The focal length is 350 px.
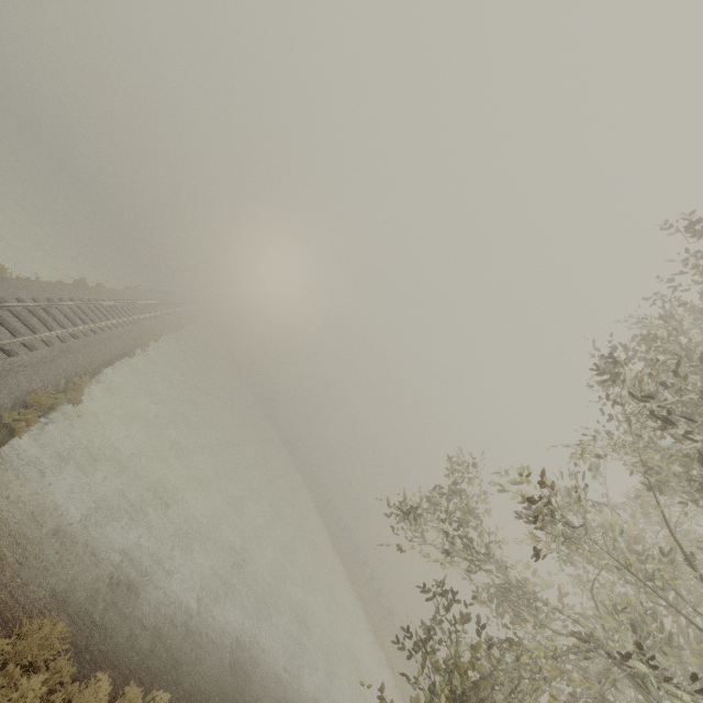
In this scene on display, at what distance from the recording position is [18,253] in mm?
22422

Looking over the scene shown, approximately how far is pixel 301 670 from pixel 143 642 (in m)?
8.78

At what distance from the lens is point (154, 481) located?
16.4 metres

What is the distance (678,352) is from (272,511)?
28073mm

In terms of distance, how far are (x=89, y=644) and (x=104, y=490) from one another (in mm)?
5724

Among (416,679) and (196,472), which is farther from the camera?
(196,472)

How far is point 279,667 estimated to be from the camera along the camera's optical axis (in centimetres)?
1388

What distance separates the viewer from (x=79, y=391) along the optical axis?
14.6 meters

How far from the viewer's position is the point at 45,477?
428 inches

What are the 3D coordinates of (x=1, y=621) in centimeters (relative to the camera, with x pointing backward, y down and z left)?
(-708, 543, 704)

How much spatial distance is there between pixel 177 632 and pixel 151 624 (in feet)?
3.44

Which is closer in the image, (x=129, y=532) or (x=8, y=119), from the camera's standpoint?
(x=129, y=532)

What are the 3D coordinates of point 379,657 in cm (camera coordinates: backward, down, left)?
(-2442, 2125, -195)

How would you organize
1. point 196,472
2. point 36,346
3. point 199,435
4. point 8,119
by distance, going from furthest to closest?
point 8,119 > point 199,435 > point 196,472 > point 36,346

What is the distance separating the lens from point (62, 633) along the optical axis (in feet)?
24.1

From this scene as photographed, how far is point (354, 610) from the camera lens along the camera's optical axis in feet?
90.7

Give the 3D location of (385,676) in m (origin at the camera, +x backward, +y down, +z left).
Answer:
(-22.91, 21.15, -2.18)

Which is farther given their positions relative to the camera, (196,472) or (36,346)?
(196,472)

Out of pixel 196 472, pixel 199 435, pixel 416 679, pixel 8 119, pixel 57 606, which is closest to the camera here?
pixel 416 679
